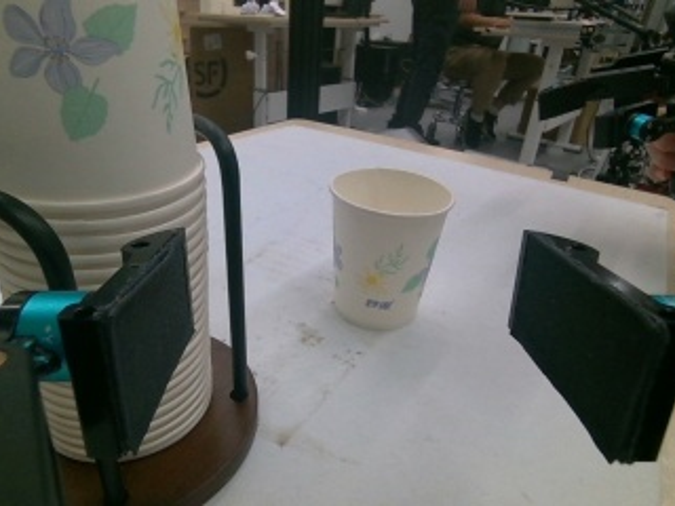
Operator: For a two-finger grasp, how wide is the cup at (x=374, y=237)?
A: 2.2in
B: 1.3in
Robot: A
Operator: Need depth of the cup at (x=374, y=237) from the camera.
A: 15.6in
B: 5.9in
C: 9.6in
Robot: C
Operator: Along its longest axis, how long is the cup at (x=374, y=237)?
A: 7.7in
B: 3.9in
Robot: B
